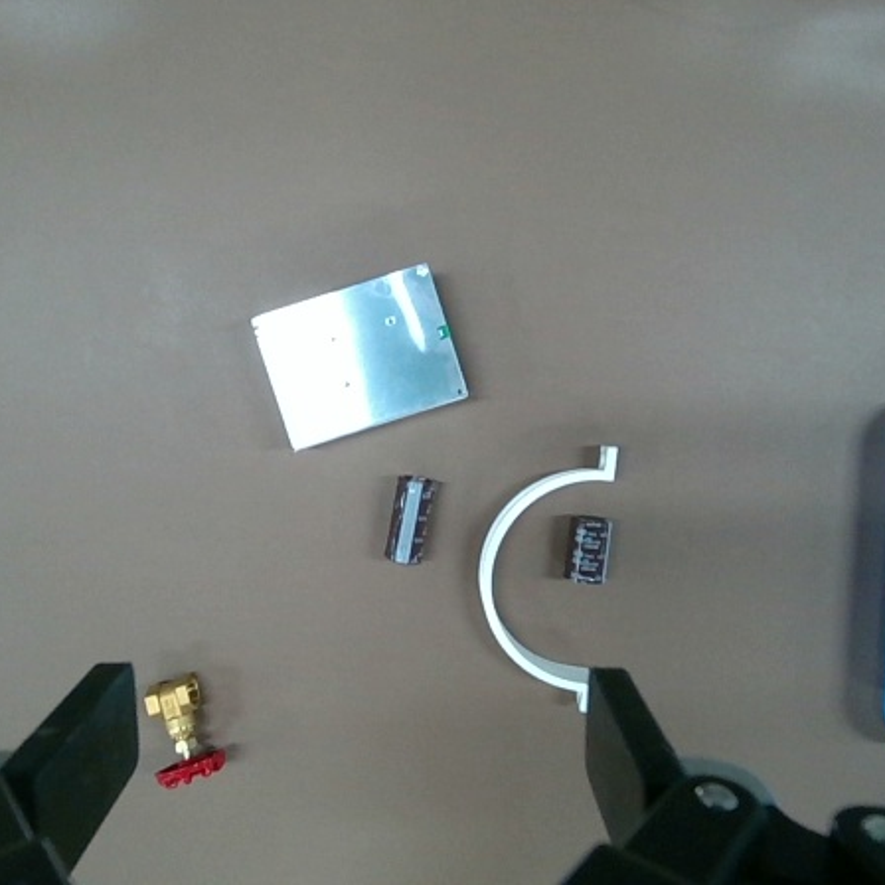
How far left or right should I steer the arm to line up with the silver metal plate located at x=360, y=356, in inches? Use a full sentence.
The lateral move that lines the hand up with the silver metal plate located at x=360, y=356 is 1.0 inches to the left.
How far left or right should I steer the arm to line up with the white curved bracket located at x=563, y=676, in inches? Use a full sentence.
The lateral move that lines the hand up with the white curved bracket located at x=563, y=676 is 4.9 inches to the right.
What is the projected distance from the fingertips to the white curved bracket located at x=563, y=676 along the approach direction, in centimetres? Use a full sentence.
To be level with the white curved bracket located at x=563, y=676, the gripper must still advance 39.2 centimetres.
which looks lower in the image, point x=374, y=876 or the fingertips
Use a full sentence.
Point x=374, y=876 is lower in the image.
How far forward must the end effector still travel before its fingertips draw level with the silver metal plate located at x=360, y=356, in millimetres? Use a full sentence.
For the fingertips to be even with the silver metal plate located at x=360, y=356, the arm must advance 384 millimetres.
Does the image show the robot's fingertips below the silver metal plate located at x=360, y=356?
Yes.
